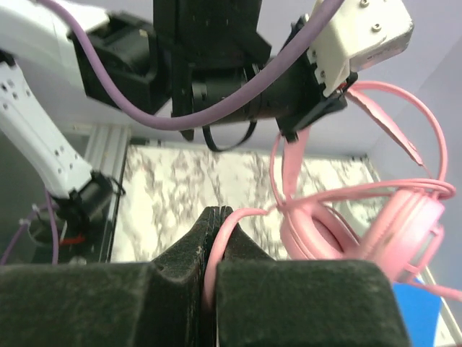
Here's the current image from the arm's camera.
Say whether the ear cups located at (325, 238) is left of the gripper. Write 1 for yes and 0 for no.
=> 0
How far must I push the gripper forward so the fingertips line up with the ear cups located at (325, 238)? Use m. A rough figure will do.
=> 0.07m
